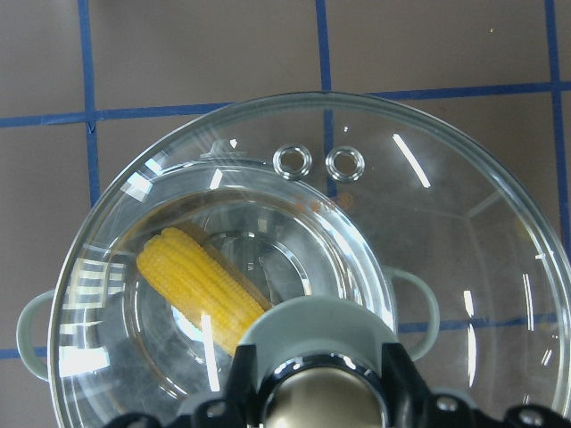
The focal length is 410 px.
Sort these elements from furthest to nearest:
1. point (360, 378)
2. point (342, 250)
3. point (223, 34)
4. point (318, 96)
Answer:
point (223, 34) > point (342, 250) > point (318, 96) > point (360, 378)

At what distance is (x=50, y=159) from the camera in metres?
0.420

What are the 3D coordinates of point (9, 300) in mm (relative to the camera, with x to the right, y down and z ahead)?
(-290, 92, 422)

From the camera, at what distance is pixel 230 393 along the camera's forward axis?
0.390 feet

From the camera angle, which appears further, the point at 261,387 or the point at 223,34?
the point at 223,34

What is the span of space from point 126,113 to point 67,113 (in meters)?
0.060

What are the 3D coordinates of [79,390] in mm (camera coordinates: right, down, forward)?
(-104, 88, 203)

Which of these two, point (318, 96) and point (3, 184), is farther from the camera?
point (3, 184)

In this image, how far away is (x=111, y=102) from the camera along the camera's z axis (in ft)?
1.377

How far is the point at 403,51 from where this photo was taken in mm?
420

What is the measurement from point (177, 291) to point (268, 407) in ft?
0.518

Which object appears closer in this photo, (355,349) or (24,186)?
(355,349)

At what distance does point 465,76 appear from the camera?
0.421 meters

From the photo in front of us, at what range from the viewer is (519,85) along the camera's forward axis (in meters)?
0.421

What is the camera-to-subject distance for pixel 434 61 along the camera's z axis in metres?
0.421

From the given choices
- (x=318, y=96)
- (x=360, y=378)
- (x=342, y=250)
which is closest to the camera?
(x=360, y=378)

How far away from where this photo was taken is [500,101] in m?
0.421

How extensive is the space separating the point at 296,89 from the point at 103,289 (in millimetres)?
283

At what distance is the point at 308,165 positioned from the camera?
0.793 ft

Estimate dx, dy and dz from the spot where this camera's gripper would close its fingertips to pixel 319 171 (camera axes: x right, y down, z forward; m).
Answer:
(0.007, -0.084, 0.089)

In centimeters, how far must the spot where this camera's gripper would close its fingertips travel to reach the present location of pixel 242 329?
14.2

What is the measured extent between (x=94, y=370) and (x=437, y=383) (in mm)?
300

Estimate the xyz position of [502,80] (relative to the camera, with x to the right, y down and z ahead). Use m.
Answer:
(0.217, -0.134, 0.421)

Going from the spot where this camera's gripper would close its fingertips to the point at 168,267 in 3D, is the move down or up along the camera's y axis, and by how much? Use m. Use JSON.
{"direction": "up", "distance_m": 0.024}

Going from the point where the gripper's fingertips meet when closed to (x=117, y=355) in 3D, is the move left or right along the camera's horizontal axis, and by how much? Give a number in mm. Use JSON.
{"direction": "left", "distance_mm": 106}

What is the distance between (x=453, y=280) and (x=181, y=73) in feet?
1.092

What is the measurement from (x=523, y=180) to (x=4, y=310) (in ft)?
1.806
